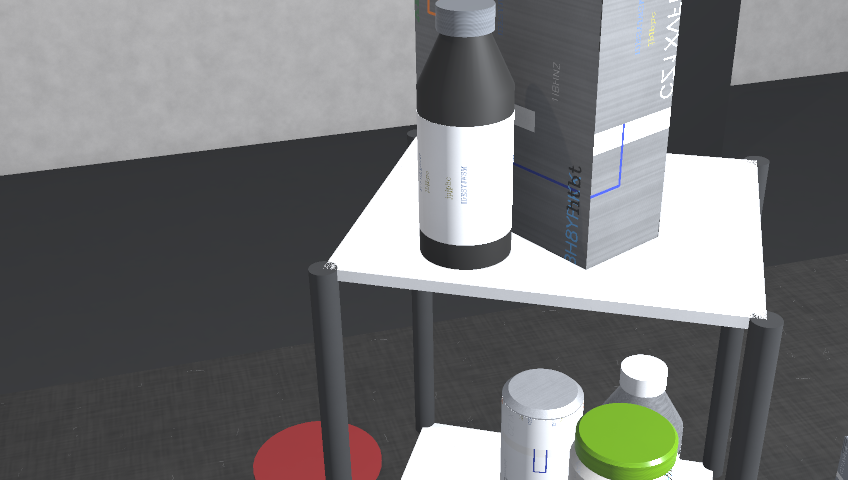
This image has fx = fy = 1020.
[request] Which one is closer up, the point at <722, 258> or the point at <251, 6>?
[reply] The point at <722, 258>
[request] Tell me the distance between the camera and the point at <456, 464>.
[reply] 800 mm
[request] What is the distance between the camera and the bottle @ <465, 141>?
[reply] 517 mm
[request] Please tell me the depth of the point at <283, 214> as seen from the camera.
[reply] 2866 mm
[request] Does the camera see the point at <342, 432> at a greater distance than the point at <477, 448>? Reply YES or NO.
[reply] NO
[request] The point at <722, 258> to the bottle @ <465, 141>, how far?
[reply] 160 mm
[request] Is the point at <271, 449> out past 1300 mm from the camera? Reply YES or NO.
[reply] NO
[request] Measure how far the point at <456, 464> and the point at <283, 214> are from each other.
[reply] 2123 mm
